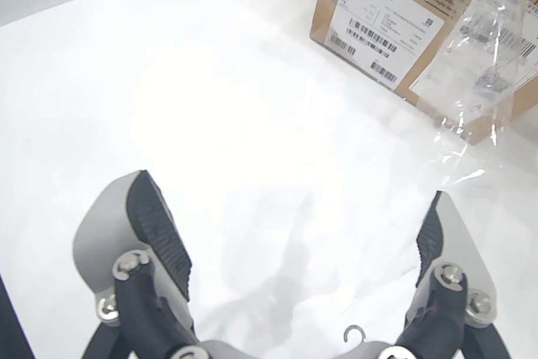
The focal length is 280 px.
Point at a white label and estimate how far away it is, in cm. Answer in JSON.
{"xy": [380, 29], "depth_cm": 28.2}
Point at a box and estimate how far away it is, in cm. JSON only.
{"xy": [388, 5], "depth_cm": 25.8}
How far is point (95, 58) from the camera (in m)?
0.286
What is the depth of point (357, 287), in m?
0.246
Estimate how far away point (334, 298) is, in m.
0.240
